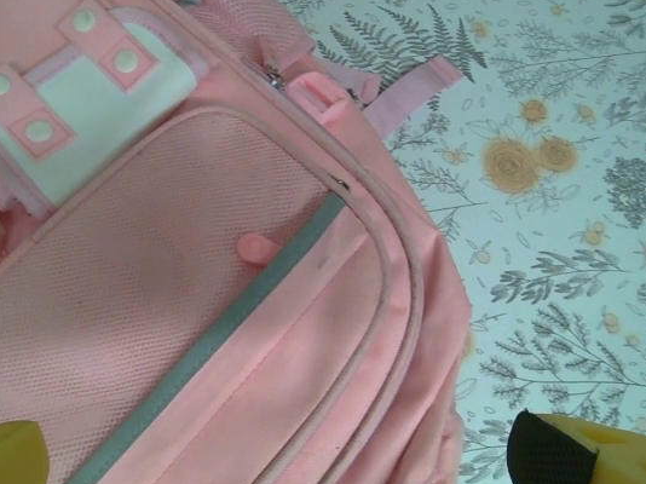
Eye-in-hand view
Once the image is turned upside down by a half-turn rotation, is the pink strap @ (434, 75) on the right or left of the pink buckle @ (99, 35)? left
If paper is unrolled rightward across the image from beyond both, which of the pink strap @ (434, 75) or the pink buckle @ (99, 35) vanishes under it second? the pink strap
